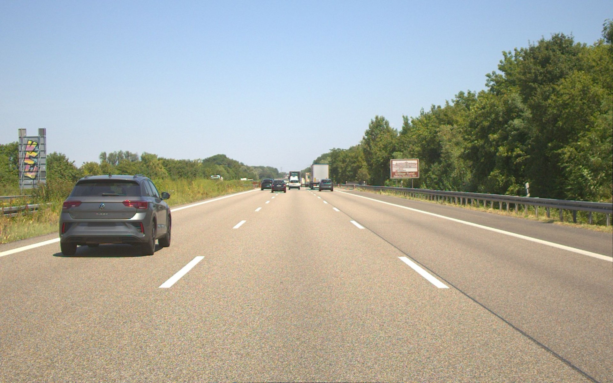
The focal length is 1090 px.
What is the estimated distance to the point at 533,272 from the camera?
17.4 m

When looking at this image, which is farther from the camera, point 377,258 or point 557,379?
point 377,258

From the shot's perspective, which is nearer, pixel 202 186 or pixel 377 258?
pixel 377 258

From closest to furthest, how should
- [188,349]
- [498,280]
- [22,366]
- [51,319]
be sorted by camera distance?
[22,366], [188,349], [51,319], [498,280]

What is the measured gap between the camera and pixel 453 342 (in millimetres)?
10074

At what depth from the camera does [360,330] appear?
426 inches

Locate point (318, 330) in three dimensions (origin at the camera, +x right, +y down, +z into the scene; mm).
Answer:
(136, 1394, 10738)

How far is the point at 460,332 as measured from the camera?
10.6 metres

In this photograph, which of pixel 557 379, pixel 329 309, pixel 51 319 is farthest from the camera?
pixel 329 309

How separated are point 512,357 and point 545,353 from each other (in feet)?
1.47

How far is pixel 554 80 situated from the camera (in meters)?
54.8

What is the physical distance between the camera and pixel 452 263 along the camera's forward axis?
19.2 m

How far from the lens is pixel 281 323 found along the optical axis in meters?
11.3

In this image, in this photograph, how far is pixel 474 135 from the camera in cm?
7300

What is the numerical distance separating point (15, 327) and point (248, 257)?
9491mm

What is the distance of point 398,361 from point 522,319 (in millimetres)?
3109

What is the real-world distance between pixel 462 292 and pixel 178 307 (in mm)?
3937

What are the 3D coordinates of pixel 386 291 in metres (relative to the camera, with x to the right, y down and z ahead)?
(1.09, 1.36, 14.47)

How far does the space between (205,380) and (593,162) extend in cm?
4582

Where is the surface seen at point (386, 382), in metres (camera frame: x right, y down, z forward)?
(0.60, 1.43, 8.07)

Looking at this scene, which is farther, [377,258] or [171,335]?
[377,258]

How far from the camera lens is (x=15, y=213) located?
2918cm

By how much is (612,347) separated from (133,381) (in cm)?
442
